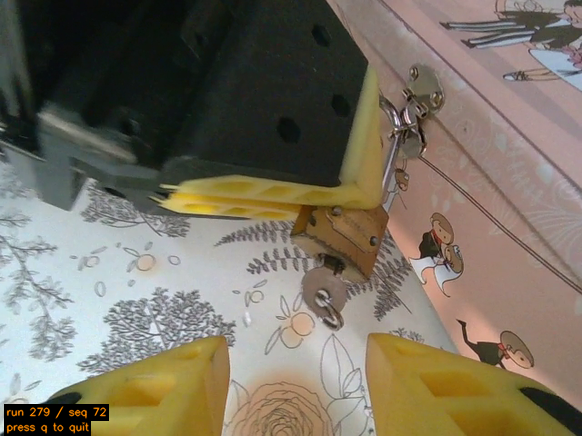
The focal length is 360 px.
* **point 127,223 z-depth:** 186 mm
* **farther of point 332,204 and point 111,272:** point 111,272
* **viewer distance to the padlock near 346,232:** 107 mm
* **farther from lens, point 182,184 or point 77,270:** point 77,270
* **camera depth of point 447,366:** 72 mm
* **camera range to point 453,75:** 121 mm
